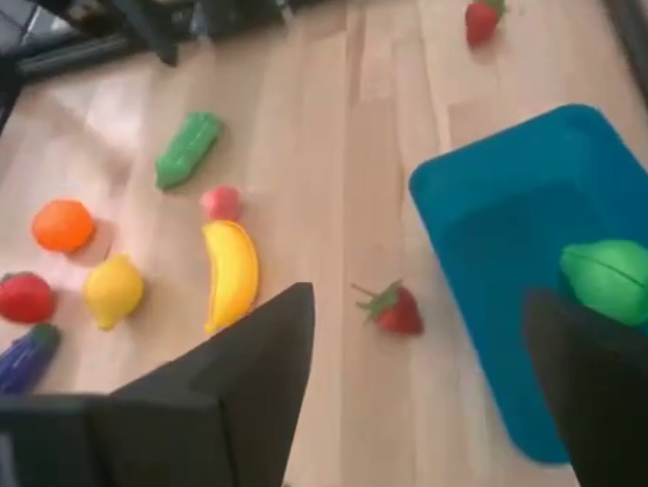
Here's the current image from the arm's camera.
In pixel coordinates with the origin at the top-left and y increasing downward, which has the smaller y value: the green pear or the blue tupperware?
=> the blue tupperware
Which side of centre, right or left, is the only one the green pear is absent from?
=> left
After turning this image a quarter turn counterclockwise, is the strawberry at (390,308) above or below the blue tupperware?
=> below
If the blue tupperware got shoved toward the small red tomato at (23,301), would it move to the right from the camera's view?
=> no
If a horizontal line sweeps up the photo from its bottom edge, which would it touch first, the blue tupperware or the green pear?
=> the green pear
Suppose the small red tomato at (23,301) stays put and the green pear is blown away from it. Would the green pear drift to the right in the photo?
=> yes
